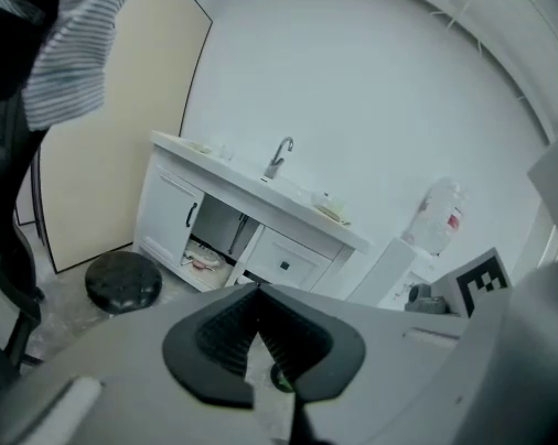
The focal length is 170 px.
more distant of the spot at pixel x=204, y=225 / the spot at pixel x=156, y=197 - The spot at pixel x=204, y=225
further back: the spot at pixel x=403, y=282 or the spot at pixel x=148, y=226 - The spot at pixel x=403, y=282
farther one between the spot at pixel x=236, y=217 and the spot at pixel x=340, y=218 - The spot at pixel x=236, y=217
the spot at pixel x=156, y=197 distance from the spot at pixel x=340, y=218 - 877 millimetres
